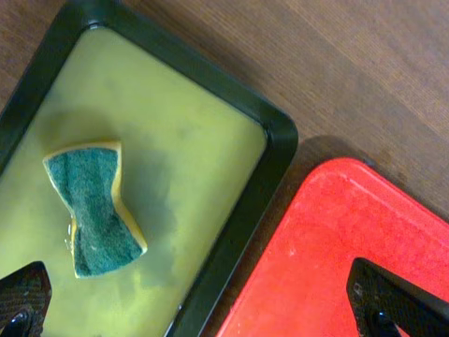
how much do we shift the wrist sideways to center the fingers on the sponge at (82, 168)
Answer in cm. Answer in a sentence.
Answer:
Compared with the fingertips, the sponge sits off to the side by 8.1 centimeters to the left.
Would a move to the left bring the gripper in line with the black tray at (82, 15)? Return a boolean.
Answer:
True
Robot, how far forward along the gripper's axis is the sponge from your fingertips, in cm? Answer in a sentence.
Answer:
For the fingertips to be even with the sponge, the arm must advance 11.6 centimeters.
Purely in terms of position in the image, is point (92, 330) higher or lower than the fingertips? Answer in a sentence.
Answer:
Point (92, 330) is lower in the image.
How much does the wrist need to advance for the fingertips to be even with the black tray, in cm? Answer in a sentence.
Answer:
The along-axis distance from the fingertips to the black tray works out to 16.8 centimeters.
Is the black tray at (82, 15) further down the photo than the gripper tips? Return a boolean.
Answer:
False.
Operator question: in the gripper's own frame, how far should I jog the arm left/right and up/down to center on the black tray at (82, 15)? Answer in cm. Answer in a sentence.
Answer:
The sideways and vertical offset from the gripper's axis to the black tray at (82, 15) is 8.3 centimeters to the left and 7.6 centimeters up.
